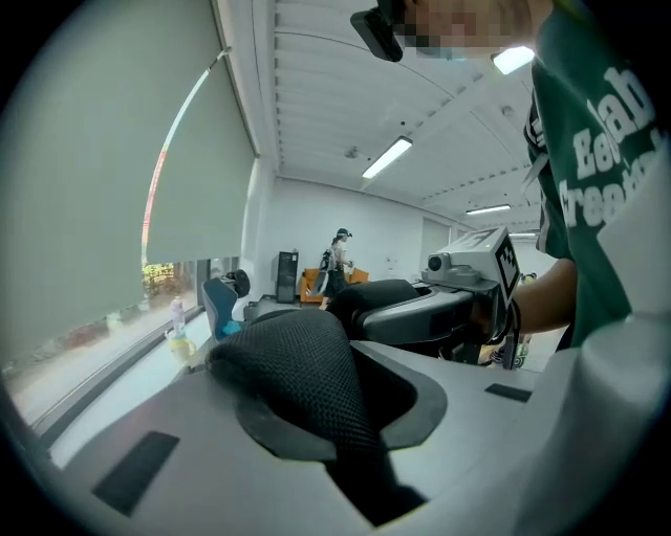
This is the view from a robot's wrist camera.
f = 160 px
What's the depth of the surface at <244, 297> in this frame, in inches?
Around 85.4 in.
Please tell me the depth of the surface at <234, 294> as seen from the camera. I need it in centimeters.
The surface at <234, 294> sits about 129.1 cm away.
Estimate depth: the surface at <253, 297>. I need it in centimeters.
Maybe 246.5 cm.
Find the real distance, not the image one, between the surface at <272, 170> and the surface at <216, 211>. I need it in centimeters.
Roughly 210.8 cm.
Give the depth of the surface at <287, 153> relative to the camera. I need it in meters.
Its depth is about 2.809 m.
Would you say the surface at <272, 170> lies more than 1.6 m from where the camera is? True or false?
True
